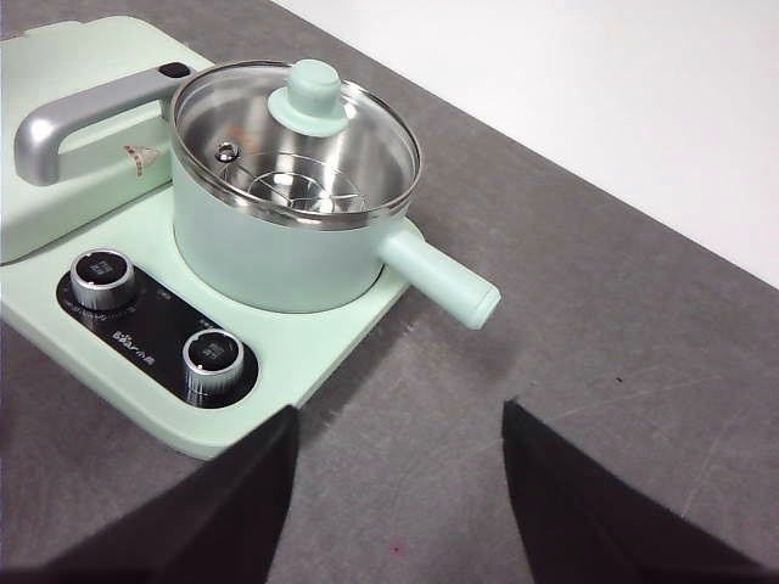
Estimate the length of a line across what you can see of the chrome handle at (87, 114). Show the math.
Physical size: about 11.0 cm
Edge pixels: (15, 167), (151, 68)
Apparent size = sqrt((151 - 15)^2 + (167 - 68)^2) = 168 px
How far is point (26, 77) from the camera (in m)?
0.40
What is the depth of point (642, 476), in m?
0.43
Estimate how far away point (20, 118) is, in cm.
36.4
